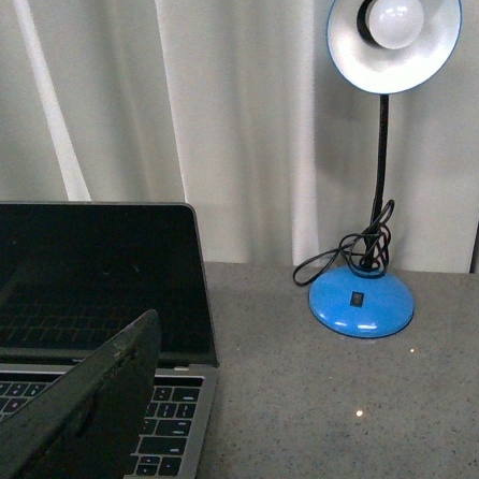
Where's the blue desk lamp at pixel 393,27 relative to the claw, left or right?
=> Right
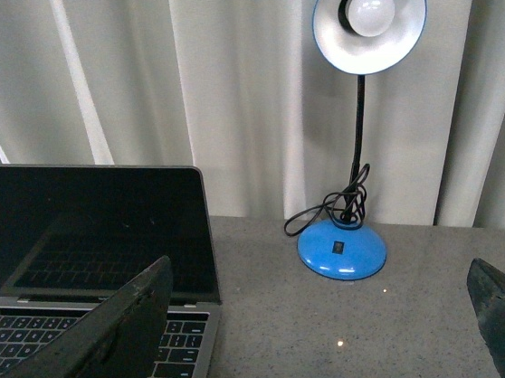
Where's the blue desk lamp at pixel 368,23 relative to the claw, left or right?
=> Right
